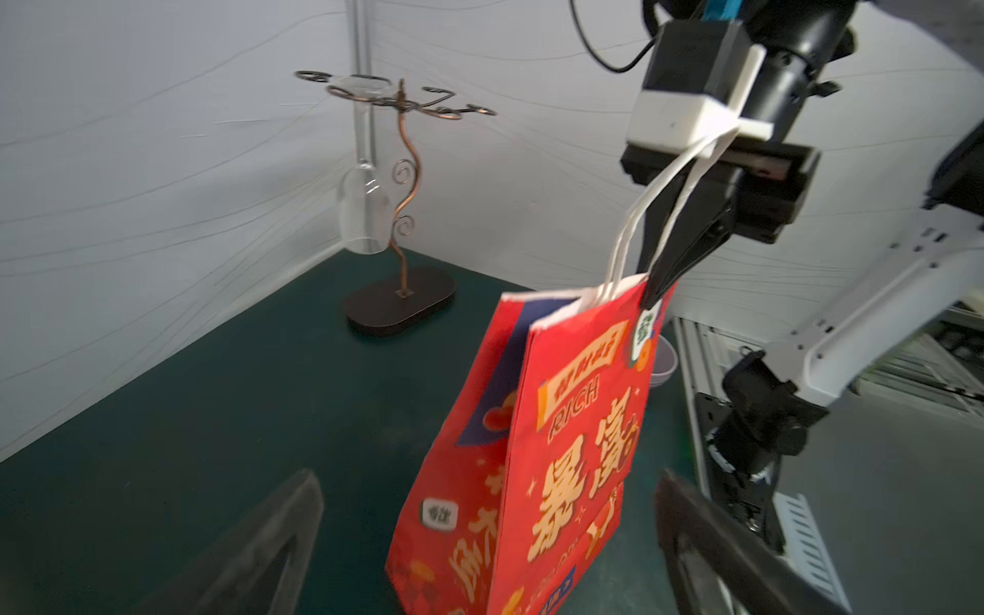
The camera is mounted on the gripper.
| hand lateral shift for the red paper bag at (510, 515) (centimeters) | right by 1.1 |
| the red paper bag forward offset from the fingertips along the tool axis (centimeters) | 3.8 |
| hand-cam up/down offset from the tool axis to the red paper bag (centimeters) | down by 7.0 |
